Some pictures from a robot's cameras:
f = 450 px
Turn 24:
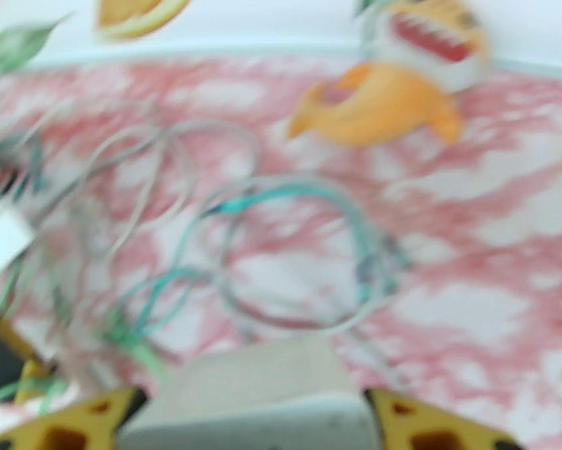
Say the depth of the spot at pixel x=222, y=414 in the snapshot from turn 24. 6.7 centimeters
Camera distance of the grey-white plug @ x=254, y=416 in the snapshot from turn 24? 6.7 centimeters
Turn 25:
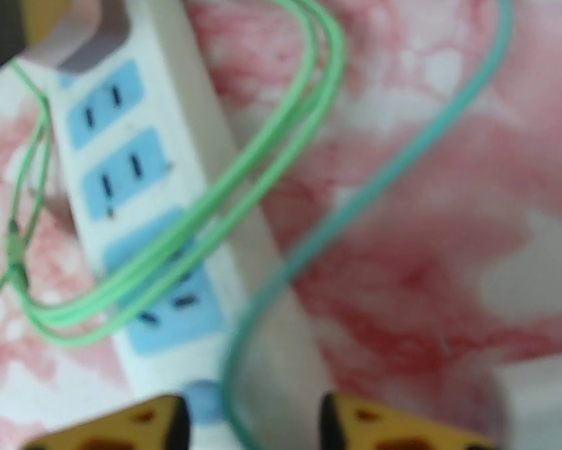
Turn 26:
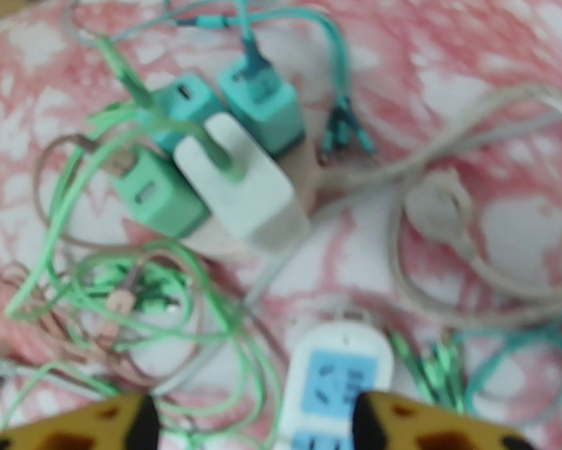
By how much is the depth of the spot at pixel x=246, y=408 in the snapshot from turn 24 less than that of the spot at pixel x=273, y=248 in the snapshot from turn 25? 5.0 centimeters
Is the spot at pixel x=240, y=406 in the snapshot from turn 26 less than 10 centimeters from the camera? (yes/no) No
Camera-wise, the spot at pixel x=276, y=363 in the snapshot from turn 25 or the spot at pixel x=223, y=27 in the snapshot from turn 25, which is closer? The spot at pixel x=276, y=363 in the snapshot from turn 25
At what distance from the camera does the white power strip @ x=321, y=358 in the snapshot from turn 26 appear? 20.8 centimeters
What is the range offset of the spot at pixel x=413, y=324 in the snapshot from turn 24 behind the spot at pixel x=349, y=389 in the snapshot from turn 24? 26.0 centimeters
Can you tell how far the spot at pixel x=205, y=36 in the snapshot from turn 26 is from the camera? 31.6 centimeters
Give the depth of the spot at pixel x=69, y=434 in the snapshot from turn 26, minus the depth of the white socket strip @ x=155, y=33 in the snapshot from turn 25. -5.0 centimeters
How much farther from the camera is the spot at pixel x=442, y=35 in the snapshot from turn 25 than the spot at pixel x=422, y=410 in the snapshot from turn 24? 3.2 centimeters
